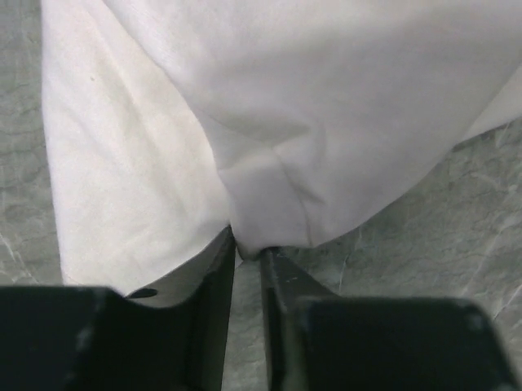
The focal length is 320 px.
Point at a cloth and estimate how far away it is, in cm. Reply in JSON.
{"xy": [278, 120], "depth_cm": 12.6}
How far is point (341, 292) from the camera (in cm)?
17.0
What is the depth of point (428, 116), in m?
0.13
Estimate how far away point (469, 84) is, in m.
0.13
